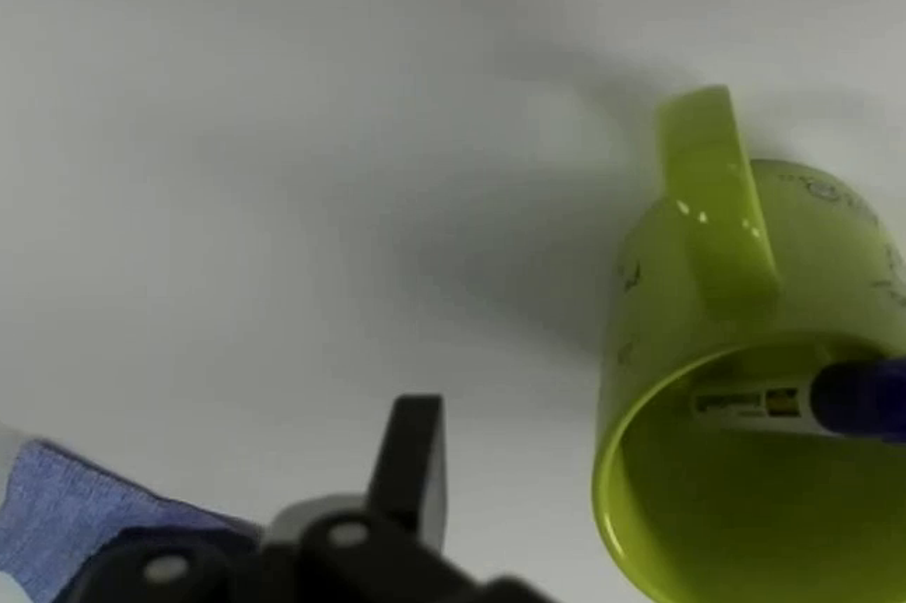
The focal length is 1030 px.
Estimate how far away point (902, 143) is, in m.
0.284
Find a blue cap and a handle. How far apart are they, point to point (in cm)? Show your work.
Blue cap: at (885, 398), depth ≈ 19.3 cm
Handle: at (712, 195), depth ≈ 21.1 cm
Offset in the image plane ≈ 5.0 cm
Depth offset = 21.1 - 19.3 = 1.8 cm
Total distance = √(offset in the image plane² + depth offset²) = √(5.0² + 1.8²) = 5.3 cm
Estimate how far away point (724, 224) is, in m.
0.212
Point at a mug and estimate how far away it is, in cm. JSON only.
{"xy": [786, 535], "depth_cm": 27.1}
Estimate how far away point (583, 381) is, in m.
0.336
